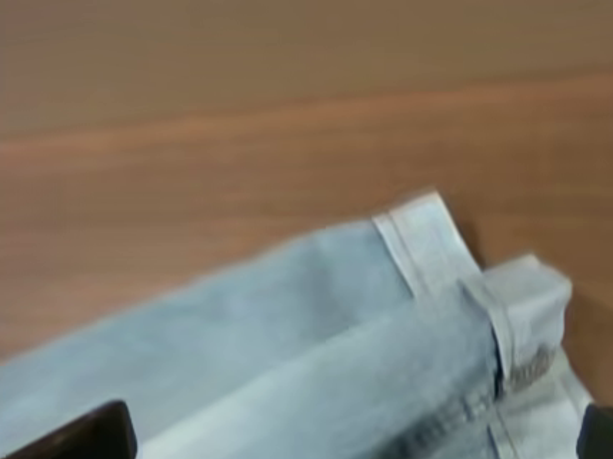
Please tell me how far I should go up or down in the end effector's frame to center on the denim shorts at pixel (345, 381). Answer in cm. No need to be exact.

down 6 cm

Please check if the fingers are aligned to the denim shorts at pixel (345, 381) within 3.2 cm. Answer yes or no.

no

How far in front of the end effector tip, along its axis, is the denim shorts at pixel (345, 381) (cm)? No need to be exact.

8 cm

